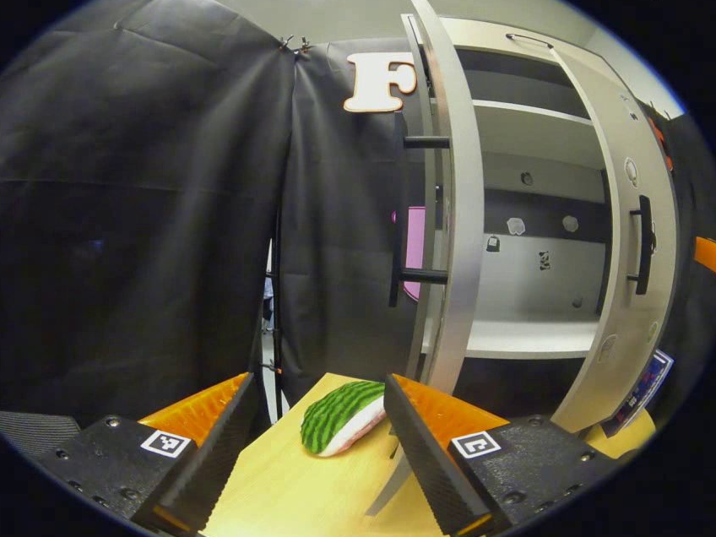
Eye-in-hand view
How far back from the lens is the green striped watermelon-slice toy @ column 342, row 416?
(1) 260 mm (2) 461 mm
(2) 461 mm
Which is further into the scene, the surface at column 341, row 204 or the surface at column 474, row 210?
(1) the surface at column 474, row 210 (2) the surface at column 341, row 204
(2) the surface at column 341, row 204
Is the surface at column 304, row 208 more than 500 mm from where the picture was taken?
(1) Yes (2) No
(1) Yes
need distance the surface at column 341, row 204 to the green striped watermelon-slice toy @ column 342, row 416
(1) 905 mm (2) 1400 mm (3) 585 mm
(3) 585 mm
I want to know how far the surface at column 155, row 99 is from the camera.
(1) 294 mm (2) 170 mm
(1) 294 mm
Check: the surface at column 307, row 301 nearer than 1300 mm to camera?
(1) No (2) Yes
(2) Yes
Let me check the distance from the surface at column 304, row 208 to the surface at column 344, row 333.
(1) 222 mm (2) 797 mm (3) 1511 mm (4) 420 mm
(4) 420 mm
Would the surface at column 225, row 143 be more than 200 mm from the camera in this shot?
(1) Yes (2) No
(1) Yes
